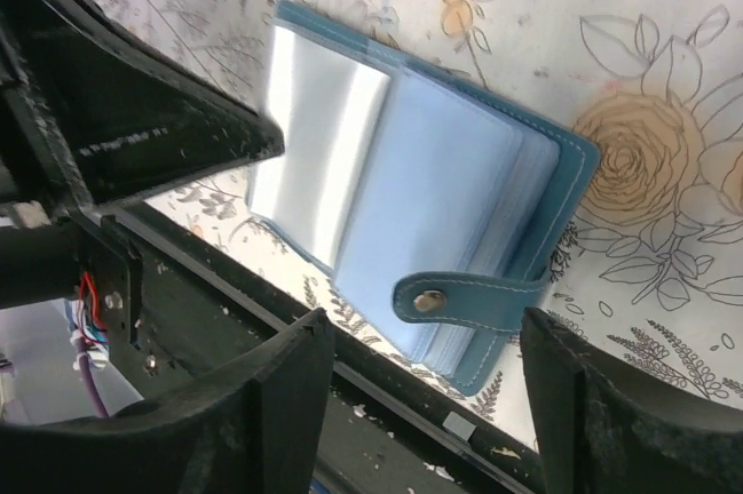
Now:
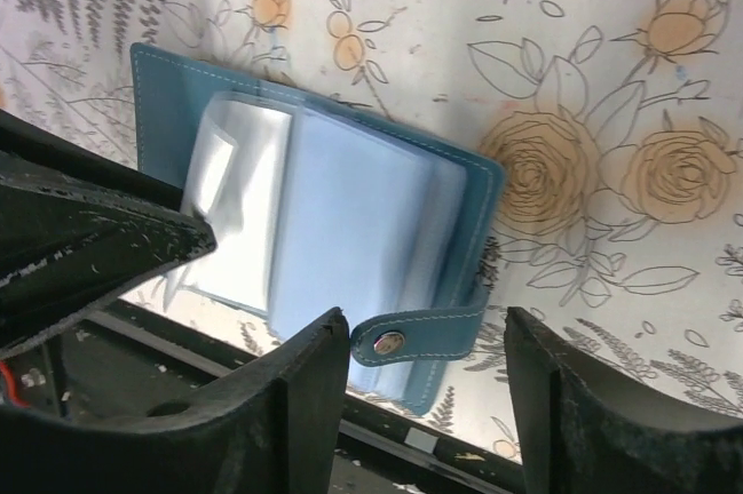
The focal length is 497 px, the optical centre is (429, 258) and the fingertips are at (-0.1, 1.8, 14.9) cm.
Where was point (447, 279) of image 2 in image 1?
[520, 257]
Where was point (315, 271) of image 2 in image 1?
[388, 230]
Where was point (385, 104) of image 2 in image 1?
[484, 74]
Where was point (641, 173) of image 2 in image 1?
out of view
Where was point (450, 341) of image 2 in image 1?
[495, 313]
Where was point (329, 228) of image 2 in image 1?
[406, 188]
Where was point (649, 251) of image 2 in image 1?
out of view
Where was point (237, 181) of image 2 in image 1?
[329, 132]
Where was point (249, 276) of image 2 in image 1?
[323, 228]
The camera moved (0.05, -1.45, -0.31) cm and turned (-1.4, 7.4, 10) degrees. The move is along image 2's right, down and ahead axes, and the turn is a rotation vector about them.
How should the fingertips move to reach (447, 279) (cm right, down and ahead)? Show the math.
Match in image 1: (520, 257)
Lens distortion: small
Without the rotation = (520, 257) rotated by (1.4, -7.4, -10) degrees = (453, 235)
Parallax in y = 235 − 279 = -44 px
Pixels from centre = 235 − 258 = -23 px
Depth = (focal length × move down − pixels from centre × move ahead) / parallax = (497 × (-1.45) − (-23) × (-0.31)) / (-44) = (-720.65 − 7.13) / (-44) = -727.78 / (-44) = 16.5 cm
Right of the camera = (x − centre x) × depth / focal length = (447 − 429) × 16.5 / 497 = 0.6 cm
Down from the camera = (y − centre y) × depth / focal length = (279 − 258) × 16.5 / 497 = 0.7 cm
Offset = (right, down, depth) − fingertips = (0.6, 0.7, 16.5) − (-0.1, 1.8, 14.9) = (0.7, -1.1, 1.6) cm
Between the fingers? no
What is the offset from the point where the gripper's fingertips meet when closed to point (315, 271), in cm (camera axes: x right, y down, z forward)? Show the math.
Match in image 1: (388, 230)
Lens distortion: small
Without the rotation = (388, 230) rotated by (1.4, -7.4, -10) degrees = (317, 231)
Parallax in y = 231 − 271 = -40 px
Pixels from centre = 231 − 258 = -27 px
Depth = (focal length × move down − pixels from centre × move ahead) / parallax = (497 × (-1.45) − (-27) × (-0.31)) / (-40) = (-720.65 − 8.37) / (-40) = -729.02 / (-40) = 18.2 cm
Right of the camera = (x − centre x) × depth / focal length = (315 − 429) × 18.2 / 497 = -4.2 cm
Down from the camera = (y − centre y) × depth / focal length = (271 − 258) × 18.2 / 497 = 0.5 cm
Offset = (right, down, depth) − fingertips = (-4.2, 0.5, 18.2) − (-0.1, 1.8, 14.9) = (-4.1, -1.3, 3.3) cm
Between the fingers? no
